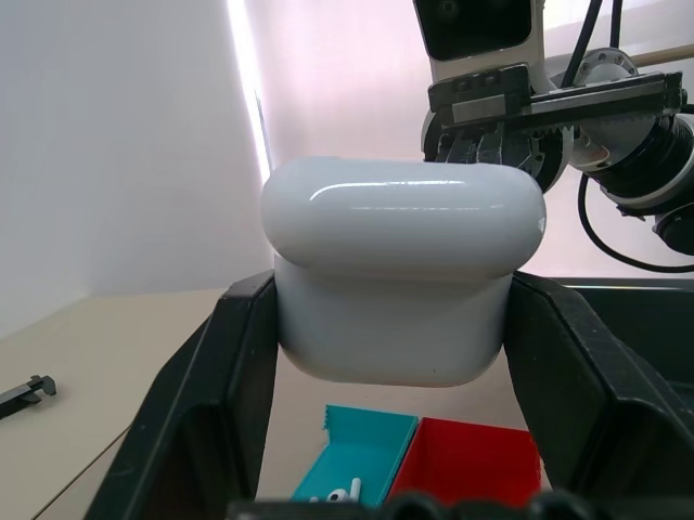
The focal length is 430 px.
- Guess how far pixel [246, 294] is from the lens. Tell me briefly.
- About 8cm from the camera.
- In terms of distance from the camera, does pixel [384, 483] exceed the case located at [401, 282]? (yes/no)
- yes
- Is pixel [609, 106] more in the foreground than pixel [361, 160]? (yes/no)
- no
- Pixel [372, 212] or pixel [542, 156], which one's closer? Tell me briefly.
- Looks like pixel [372, 212].
- In three-dimensional space, how far apart are pixel [384, 483] and the case located at [401, 282]? Tell me briefly.
- Roughly 22cm.
- Please estimate how far pixel [372, 212] lies from pixel [542, 156]. Tell me briefly.
- About 12cm apart.
- What is the depth value of pixel [204, 350]? Answer in a sentence.
- The camera is 7cm from pixel [204, 350].
- how far away is pixel [246, 294] from pixel [204, 350]
Answer in a sentence.
- They're about 2cm apart.
